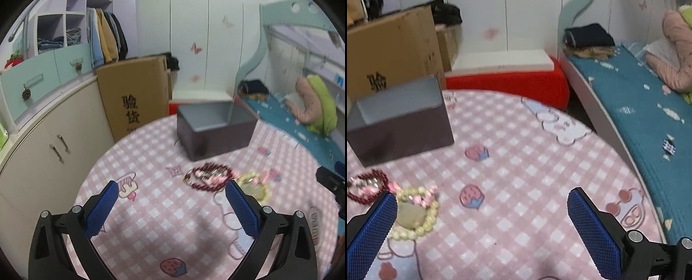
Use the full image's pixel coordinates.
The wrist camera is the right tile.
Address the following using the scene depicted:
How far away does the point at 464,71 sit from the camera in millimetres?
1237

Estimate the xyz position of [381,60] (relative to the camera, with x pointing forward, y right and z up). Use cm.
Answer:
(72.2, -57.0, 34.1)

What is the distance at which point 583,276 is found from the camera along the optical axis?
0.16 m

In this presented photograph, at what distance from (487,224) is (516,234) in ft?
0.10

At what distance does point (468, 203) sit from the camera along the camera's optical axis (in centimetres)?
21.8

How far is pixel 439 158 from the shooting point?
0.27 m

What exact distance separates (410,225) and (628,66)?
145.1 cm

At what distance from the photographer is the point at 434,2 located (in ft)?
3.10

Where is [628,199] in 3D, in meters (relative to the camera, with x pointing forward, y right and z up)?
(0.219, 0.129, -0.068)

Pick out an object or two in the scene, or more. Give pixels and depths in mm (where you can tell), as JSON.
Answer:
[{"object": "red bench", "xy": [507, 77], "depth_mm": 1247}, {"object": "red bracelet", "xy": [368, 184]}, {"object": "blue sheet", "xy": [684, 143]}]

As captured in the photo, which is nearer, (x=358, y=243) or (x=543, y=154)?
(x=358, y=243)

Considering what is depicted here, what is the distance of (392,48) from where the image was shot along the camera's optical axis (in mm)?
698

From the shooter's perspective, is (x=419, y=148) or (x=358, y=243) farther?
(x=419, y=148)

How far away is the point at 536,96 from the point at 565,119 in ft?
3.48

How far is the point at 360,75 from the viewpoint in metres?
0.75

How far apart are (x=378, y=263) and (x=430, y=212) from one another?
0.08 metres

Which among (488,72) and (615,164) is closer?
(615,164)

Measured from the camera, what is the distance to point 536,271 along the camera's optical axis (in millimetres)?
165
